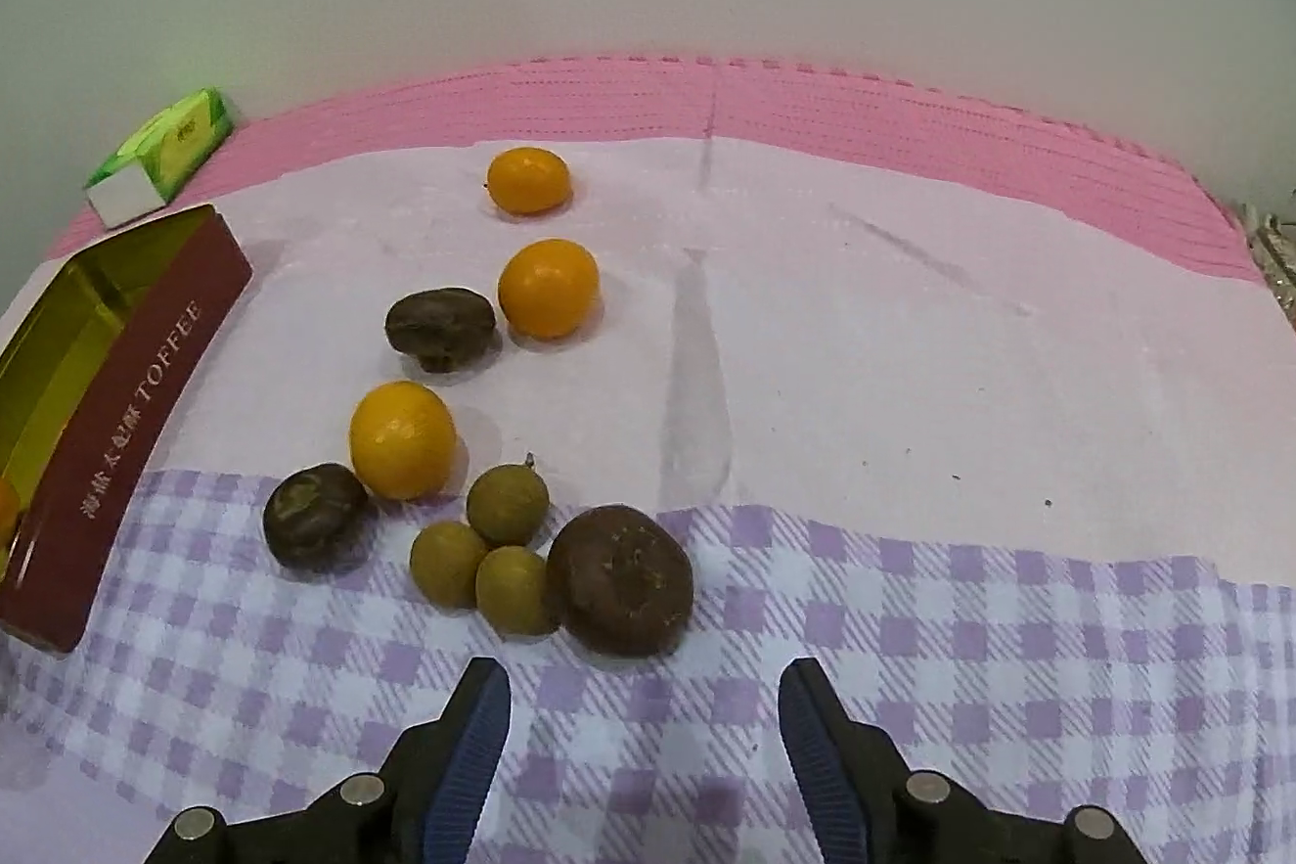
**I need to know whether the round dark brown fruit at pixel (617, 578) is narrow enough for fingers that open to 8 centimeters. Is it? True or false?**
True.

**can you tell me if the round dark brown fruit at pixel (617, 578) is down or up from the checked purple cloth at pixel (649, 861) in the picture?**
up

